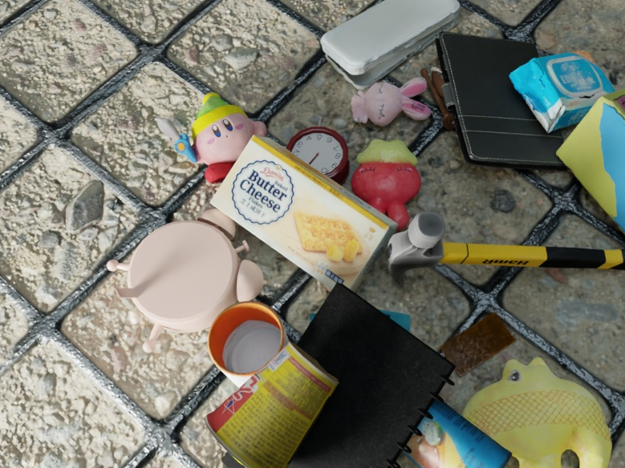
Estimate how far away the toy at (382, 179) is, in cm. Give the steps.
Opposite edges: (399, 140), (399, 231)
True span ≈ 11.8 cm
Span in pixels = 231 − 140 = 91 px
Focal length ≈ 740 px
Depth = focal length × true span / span in pixels = 740 × 11.8 / 91 = 96.0 cm
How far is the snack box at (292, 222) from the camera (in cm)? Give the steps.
Opposite edges: (232, 165), (374, 260)
True span ≈ 20.9 cm
Span in pixels = √((374 − 232)² + (260 − 165)²) = 171 px
Depth = focal length × true span / span in pixels = 740 × 20.9 / 171 = 90.4 cm
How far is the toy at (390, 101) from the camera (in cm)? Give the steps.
Opposite edges: (351, 101), (426, 90)
True span ≈ 10.5 cm
Span in pixels = √((426 − 351)² + (101 − 90)²) = 76 px
Depth = focal length × true span / span in pixels = 740 × 10.5 / 76 = 102.2 cm
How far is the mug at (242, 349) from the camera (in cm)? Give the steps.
Opposite edges: (215, 365), (273, 310)
True span ≈ 9.1 cm
Span in pixels = √((273 − 215)² + (365 − 310)²) = 80 px
Depth = focal length × true span / span in pixels = 740 × 9.1 / 80 = 84.2 cm
